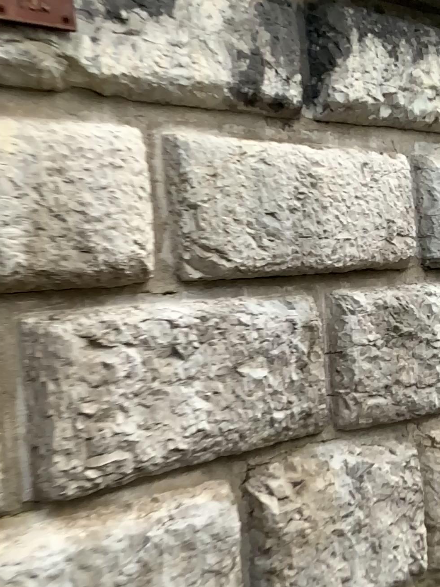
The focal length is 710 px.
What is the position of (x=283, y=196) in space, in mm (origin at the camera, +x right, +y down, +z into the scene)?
(166, -253, 1855)

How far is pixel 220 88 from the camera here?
1.81 m

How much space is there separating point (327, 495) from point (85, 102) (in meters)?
1.17

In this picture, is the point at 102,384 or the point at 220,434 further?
the point at 220,434

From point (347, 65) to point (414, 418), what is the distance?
3.51ft

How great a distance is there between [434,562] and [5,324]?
1496 mm

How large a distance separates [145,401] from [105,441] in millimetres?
125

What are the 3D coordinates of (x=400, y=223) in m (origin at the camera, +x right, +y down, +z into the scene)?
(0.54, -0.21, 2.13)

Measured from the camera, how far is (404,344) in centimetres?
209

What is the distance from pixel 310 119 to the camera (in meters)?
2.01

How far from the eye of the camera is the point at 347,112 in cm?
206

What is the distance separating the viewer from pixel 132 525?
1581mm

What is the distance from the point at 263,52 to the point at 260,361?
0.81m

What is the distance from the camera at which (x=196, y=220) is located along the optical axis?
68.3 inches

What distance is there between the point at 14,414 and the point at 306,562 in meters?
0.86

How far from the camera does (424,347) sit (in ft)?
7.01

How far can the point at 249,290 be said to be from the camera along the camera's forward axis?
186 cm

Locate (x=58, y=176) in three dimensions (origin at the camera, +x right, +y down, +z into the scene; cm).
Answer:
(-34, -25, 151)

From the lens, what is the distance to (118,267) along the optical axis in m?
1.58
